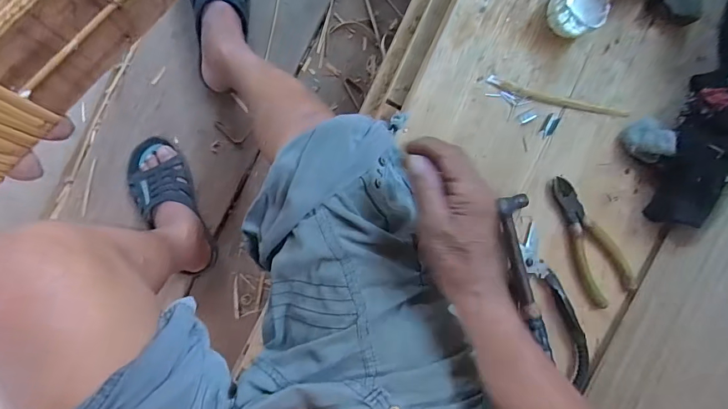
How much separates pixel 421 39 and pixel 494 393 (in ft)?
1.356

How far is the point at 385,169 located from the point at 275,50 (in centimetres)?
43.4

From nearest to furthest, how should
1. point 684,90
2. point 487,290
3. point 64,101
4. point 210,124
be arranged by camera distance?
point 64,101
point 487,290
point 684,90
point 210,124

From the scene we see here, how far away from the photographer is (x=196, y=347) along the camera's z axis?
35.4cm

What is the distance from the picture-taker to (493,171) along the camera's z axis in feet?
1.494

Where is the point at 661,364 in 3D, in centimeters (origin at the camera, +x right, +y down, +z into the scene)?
(32.3, 17.4, 42.7)

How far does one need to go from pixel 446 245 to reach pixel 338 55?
0.563 m

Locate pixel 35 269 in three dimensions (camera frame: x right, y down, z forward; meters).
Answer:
(-0.222, 0.044, 0.266)

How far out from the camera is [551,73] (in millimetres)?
453

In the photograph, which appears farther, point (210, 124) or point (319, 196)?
point (210, 124)

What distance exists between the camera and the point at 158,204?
659mm

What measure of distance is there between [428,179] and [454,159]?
0.082 ft

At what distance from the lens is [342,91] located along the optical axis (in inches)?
29.52

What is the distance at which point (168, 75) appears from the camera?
69.4 cm

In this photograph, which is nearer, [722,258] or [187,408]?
[187,408]

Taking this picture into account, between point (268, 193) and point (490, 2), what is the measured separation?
327 millimetres

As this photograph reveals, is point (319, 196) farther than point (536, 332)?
No

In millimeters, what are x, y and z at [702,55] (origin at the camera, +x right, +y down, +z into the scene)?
(407, -179, 472)

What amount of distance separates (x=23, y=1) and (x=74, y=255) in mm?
177

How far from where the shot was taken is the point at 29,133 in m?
0.233

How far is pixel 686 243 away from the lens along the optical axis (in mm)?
458

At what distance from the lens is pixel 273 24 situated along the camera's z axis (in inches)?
27.89

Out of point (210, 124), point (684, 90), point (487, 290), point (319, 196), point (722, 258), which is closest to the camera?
point (487, 290)
